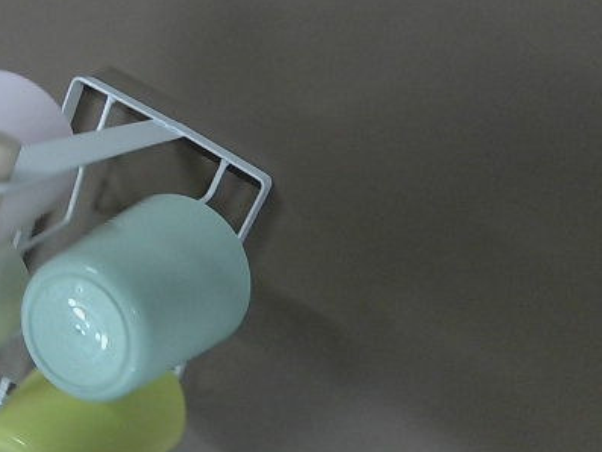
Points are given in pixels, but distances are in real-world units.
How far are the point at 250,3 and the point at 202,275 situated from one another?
0.17 m

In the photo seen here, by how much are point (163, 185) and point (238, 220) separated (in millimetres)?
50

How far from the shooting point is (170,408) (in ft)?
1.02

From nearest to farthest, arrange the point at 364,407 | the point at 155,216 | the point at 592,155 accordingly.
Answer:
1. the point at 155,216
2. the point at 592,155
3. the point at 364,407

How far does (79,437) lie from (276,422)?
0.16 metres

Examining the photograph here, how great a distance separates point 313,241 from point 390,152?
6.5 centimetres

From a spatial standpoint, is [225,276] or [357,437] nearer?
[225,276]

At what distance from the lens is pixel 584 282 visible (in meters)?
0.37

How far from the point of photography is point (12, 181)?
249mm

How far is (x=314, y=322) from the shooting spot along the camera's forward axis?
0.40m

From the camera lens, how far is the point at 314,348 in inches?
15.91

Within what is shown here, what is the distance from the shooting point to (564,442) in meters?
0.39

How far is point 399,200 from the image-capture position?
14.94 inches

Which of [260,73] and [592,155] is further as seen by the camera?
[260,73]

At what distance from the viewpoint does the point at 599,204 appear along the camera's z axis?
14.17 inches

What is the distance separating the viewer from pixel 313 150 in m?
0.38

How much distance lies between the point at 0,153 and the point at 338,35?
0.20 metres

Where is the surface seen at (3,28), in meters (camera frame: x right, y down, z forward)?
(-0.179, -0.119, 0.406)

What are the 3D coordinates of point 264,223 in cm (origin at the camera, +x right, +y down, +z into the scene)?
(-2.1, -0.1, 39.7)

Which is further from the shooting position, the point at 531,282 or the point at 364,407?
the point at 364,407

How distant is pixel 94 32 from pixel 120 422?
225 mm

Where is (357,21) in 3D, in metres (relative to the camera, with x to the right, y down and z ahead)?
(0.029, -0.107, 0.366)

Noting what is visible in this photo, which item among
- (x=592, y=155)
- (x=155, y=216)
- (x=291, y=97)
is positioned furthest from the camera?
(x=291, y=97)
